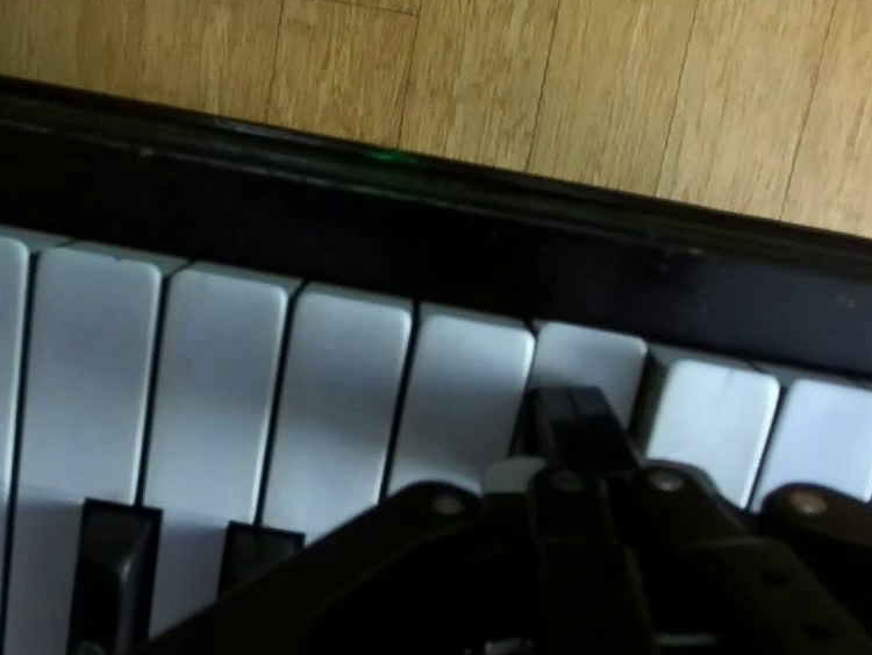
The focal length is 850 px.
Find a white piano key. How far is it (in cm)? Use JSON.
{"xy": [588, 358], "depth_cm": 16.3}
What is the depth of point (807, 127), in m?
0.867
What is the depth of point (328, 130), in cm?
85.9
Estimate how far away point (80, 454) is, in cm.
16.6
